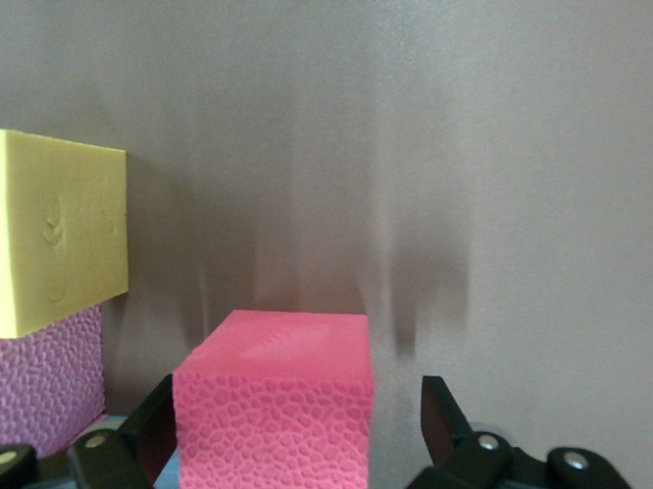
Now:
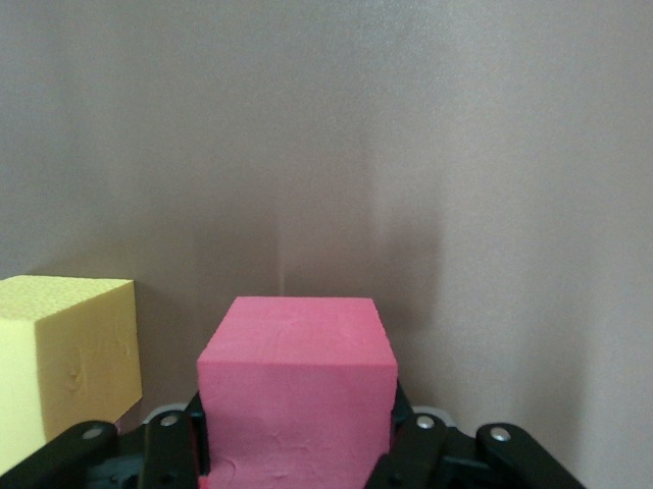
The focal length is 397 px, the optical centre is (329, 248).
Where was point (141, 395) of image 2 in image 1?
[127, 289]
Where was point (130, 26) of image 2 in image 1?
out of view
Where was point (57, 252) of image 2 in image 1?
[38, 116]
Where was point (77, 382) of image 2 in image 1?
[54, 233]
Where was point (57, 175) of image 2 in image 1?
[41, 23]
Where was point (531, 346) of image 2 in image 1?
[569, 237]
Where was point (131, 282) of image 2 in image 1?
[122, 153]
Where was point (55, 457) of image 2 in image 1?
on the gripper
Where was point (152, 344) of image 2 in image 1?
[143, 229]
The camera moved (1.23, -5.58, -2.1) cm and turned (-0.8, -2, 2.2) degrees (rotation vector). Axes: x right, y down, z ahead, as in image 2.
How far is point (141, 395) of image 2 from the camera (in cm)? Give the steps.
In image 1: (127, 289)
Lens distortion: small
With the camera's turn undone = (127, 289) rotated by (0.8, 2, -2.2) degrees = (146, 290)
Parallax in y = 290 - 395 = -105 px
Pixels from centre = 290 - 248 = 42 px
Depth = (focal length × move down - pixels from centre × move ahead) / parallax = (397 × (-5.58) - 42 × (-2.1)) / (-105) = (-2215.26 - (-88.2)) / (-105) = -2127.06 / (-105) = 20.3 cm
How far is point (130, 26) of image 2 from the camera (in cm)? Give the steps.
In image 1: out of view, so can't triangulate
Depth ≈ 17.1 cm
